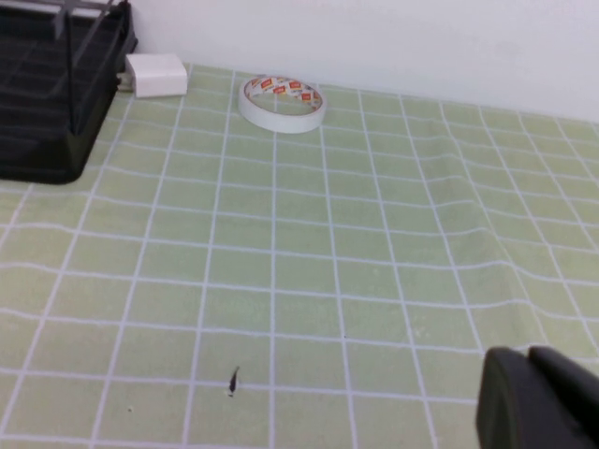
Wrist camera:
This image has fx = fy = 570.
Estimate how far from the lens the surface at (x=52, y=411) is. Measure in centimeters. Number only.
32.6
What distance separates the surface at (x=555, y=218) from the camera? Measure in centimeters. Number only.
55.1
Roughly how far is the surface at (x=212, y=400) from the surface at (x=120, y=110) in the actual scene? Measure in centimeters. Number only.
33.9
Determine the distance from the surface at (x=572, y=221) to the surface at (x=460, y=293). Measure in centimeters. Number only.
17.9
